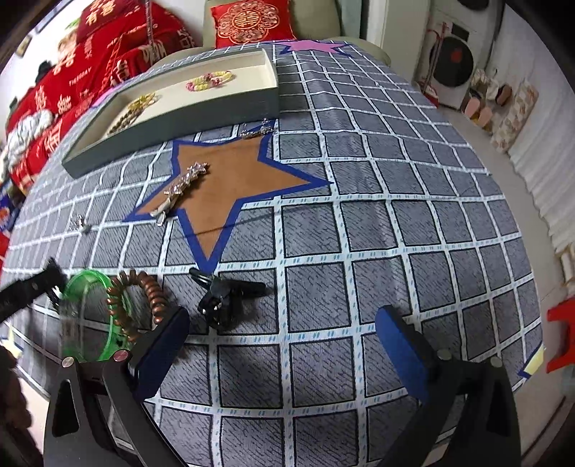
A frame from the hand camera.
Camera distance of pixel (191,130)? (in millimetres)
Answer:
189 mm.
From the camera's point of view, is the silver rhinestone clip @ (183,183) more than 400 mm away? (yes/no)
Answer:
No.
For my depth test, please say which of pixel (331,132) and pixel (407,217) is the farther object.
Answer:
Pixel (331,132).
